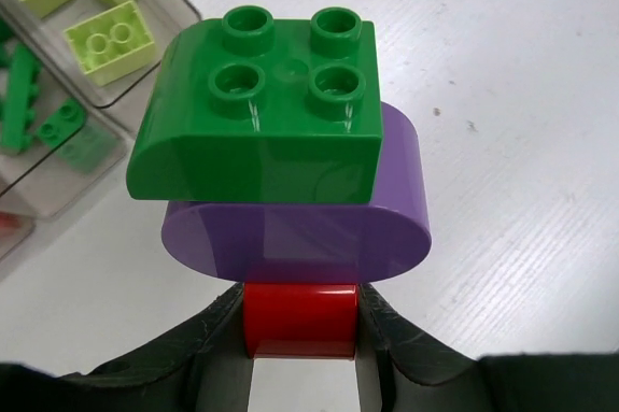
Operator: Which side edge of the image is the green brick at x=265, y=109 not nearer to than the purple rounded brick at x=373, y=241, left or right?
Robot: right
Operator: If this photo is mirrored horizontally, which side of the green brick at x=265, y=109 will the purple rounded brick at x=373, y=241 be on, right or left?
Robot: left
